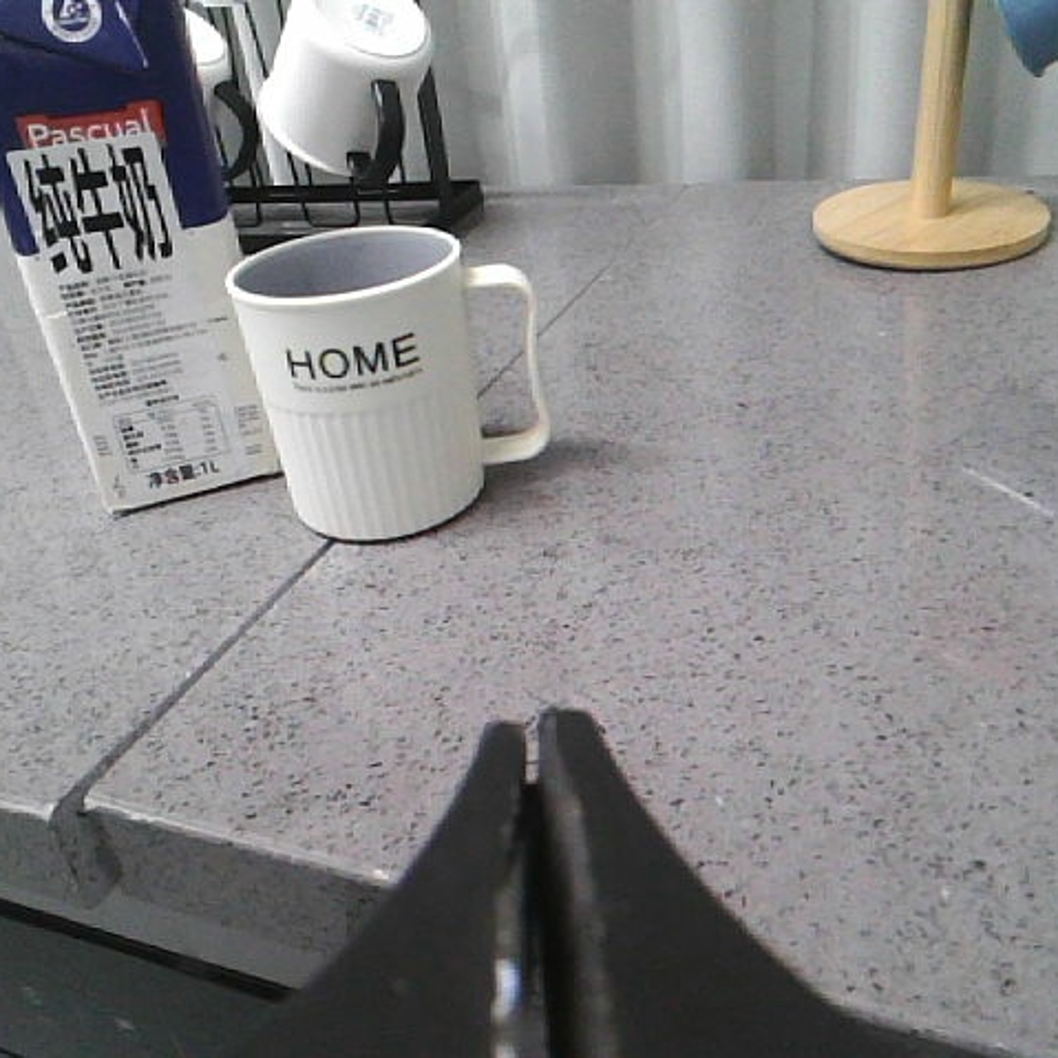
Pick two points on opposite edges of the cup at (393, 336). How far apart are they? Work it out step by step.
Real span ≈ 11.5 cm
Opposite edges: (361, 227), (448, 517)
Apparent span = √((448 − 361)² + (517 − 227)²) = 303 px
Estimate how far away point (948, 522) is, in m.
0.369
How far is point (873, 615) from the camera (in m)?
0.331
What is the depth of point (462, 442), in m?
0.398
